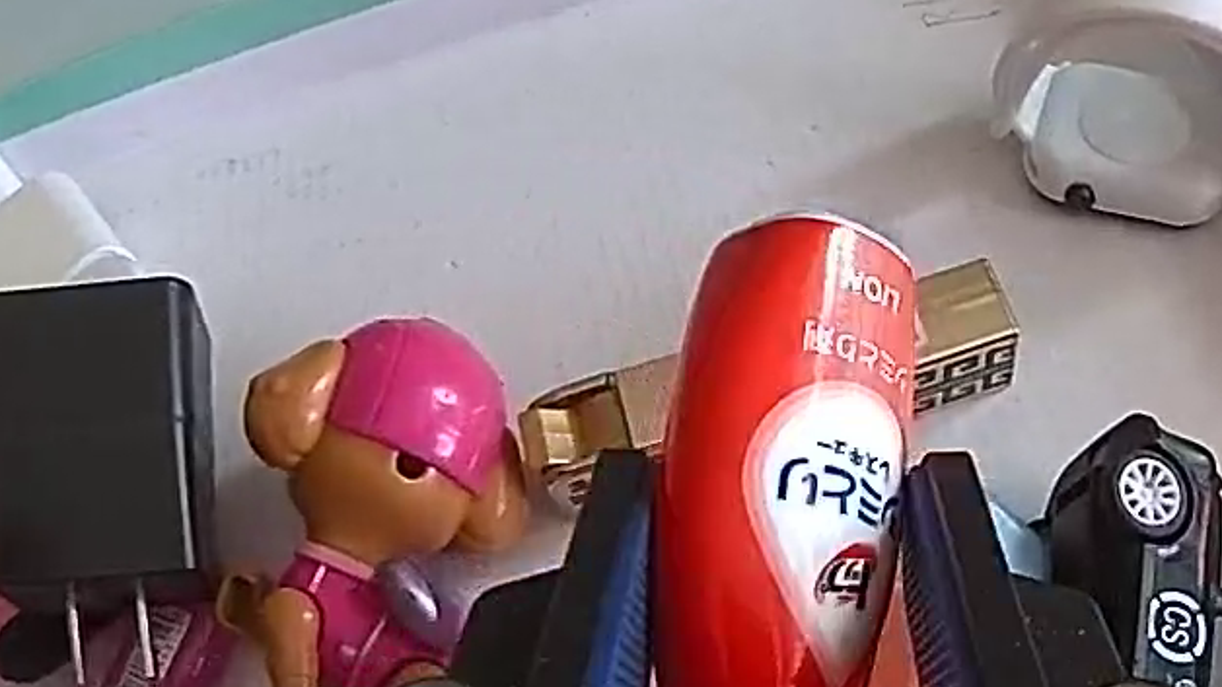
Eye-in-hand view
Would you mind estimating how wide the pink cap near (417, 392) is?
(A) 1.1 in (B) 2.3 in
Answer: A
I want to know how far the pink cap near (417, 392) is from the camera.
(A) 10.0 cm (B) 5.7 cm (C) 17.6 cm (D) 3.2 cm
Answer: C
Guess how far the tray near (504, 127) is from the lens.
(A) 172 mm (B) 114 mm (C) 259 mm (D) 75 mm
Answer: C
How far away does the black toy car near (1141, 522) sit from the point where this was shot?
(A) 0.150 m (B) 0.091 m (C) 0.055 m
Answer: A
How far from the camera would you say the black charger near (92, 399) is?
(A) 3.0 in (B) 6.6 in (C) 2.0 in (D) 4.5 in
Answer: B
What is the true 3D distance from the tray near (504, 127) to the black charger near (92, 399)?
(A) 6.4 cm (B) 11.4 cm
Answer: B
